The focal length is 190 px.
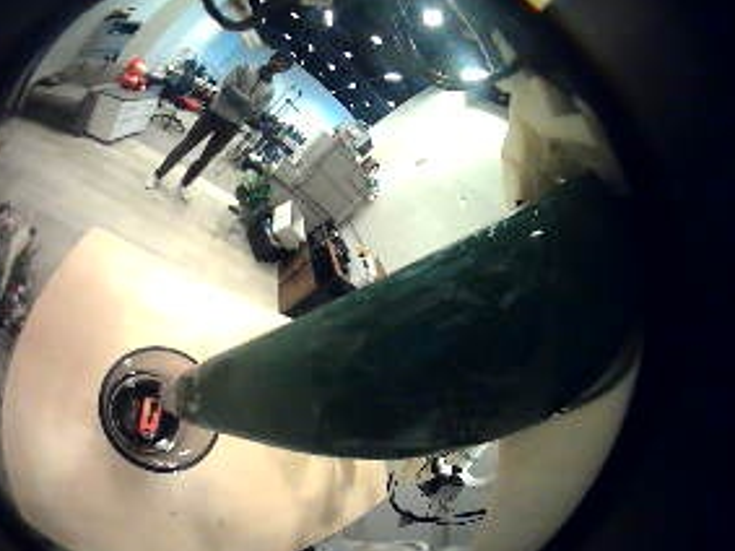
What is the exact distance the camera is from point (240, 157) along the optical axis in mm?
2771

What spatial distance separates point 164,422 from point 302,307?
1572mm

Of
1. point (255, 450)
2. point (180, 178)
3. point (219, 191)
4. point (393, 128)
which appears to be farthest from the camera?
point (393, 128)

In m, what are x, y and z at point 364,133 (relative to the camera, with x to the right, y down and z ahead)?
(0.080, -1.521, 1.905)

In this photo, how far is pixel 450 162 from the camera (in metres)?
1.987

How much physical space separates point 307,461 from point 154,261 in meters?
0.702

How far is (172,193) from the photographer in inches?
46.06

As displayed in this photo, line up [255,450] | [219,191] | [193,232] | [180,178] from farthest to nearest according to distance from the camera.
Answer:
1. [219,191]
2. [180,178]
3. [193,232]
4. [255,450]

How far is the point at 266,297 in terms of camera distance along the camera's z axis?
5.402 ft

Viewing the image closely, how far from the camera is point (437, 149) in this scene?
2.168 m

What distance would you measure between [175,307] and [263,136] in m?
4.137

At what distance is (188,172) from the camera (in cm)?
121.8

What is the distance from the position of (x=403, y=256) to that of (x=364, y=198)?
3.383 feet

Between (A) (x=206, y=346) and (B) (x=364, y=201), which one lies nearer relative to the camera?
(A) (x=206, y=346)

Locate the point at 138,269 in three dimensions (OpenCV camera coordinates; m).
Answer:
(-0.518, -0.035, 0.245)

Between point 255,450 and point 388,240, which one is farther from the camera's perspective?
point 388,240

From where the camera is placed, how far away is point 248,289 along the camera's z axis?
1482 millimetres

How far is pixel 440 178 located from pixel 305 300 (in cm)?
184.2

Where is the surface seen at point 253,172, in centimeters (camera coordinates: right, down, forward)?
(-96.6, -99.4, 147.4)

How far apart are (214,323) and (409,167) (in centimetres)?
259.3

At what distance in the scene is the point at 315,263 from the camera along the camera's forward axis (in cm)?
178.1

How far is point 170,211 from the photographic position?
1.066m

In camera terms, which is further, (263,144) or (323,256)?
(263,144)
